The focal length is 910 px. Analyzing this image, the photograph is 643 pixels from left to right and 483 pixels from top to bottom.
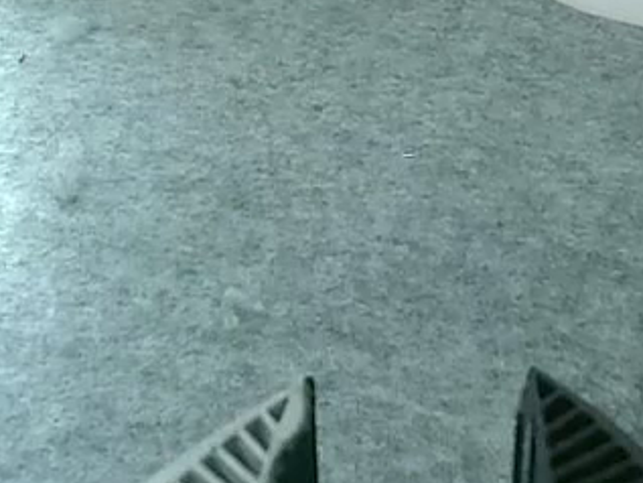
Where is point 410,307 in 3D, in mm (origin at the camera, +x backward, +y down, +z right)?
(-360, 26, 35)

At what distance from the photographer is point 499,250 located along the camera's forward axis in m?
0.387

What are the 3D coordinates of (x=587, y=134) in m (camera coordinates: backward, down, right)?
(-0.445, -0.053, 0.132)

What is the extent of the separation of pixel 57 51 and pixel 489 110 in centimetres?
21.7

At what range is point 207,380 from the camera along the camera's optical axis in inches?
13.17

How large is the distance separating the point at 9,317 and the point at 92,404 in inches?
2.17

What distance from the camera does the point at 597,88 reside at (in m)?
0.470

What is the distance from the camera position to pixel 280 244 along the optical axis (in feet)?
1.254

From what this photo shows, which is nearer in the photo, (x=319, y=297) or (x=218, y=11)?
(x=319, y=297)

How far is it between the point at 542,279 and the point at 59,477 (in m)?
0.200

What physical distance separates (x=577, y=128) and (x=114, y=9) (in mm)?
250

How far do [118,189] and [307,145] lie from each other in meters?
0.086

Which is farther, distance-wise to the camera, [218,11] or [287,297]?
[218,11]

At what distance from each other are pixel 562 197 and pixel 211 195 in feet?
0.519

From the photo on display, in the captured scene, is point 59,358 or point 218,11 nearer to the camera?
point 59,358

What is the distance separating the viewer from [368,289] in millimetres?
366

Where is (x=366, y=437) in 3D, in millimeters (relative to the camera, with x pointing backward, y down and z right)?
(-319, 69, 16)

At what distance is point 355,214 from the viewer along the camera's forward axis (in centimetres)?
39.6

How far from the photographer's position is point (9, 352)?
349 millimetres

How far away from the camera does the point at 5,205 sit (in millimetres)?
401

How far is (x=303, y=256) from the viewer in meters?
0.378
